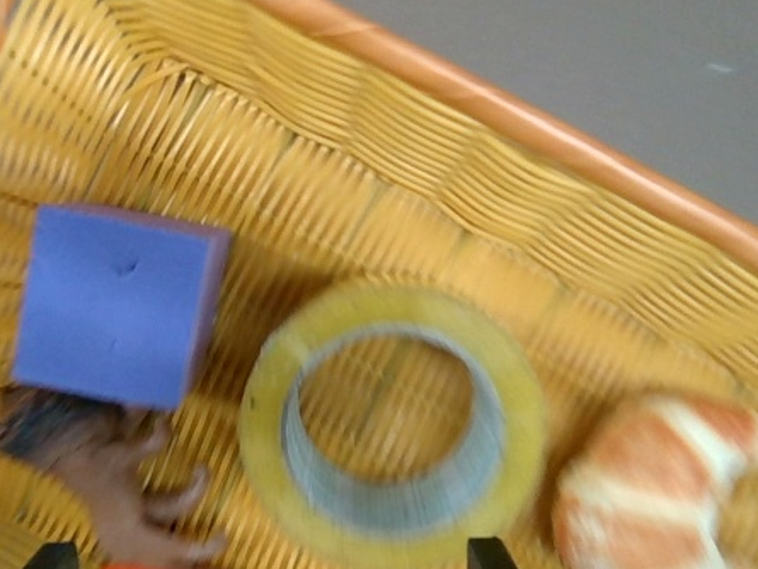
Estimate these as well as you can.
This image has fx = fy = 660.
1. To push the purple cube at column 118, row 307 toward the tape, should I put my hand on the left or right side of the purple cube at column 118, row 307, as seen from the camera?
Left
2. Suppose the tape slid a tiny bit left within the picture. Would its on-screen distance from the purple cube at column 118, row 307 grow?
No
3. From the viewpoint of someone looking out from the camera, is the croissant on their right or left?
Right
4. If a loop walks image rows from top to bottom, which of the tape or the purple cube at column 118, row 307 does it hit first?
The purple cube
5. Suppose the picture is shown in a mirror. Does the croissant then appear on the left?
Yes
